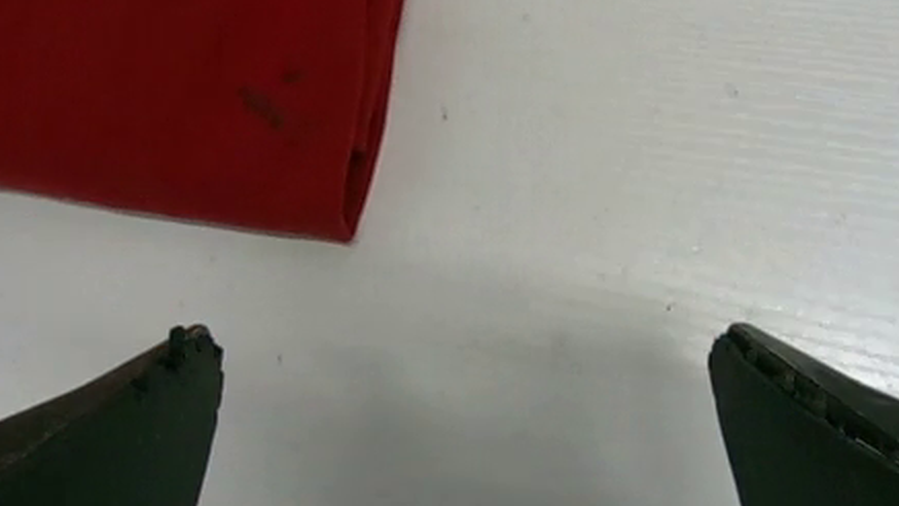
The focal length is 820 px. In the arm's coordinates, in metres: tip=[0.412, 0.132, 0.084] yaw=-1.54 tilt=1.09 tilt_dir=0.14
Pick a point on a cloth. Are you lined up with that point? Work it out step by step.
Cloth: at (128, 7)
Where the gripper would land, going straight down: (532, 377)
Error right in the picture ≈ -0.133 m
Error up in the picture ≈ 0.127 m
Picture right, in the arm's axes = (cos(yaw), sin(yaw)) = (cos(-1.54), sin(-1.54)) = (0.031, -1.000)
Picture up, in the arm's axes = (-sin(yaw), cos(yaw)) = (1.000, 0.031)
Move = error right · picture right + error up · picture up = -0.133 · (0.031, -1.000) + 0.127 · (1.000, 0.031) = (0.123, 0.137) m
Goal = tip + move = (0.412, 0.132) + (0.123, 0.137) = (0.535, 0.269) m
Length of the move = √(0.123² + 0.137²) = 0.184 m
Lined up (within 0.02 m)? 0.184 ≥ 0.02, so no
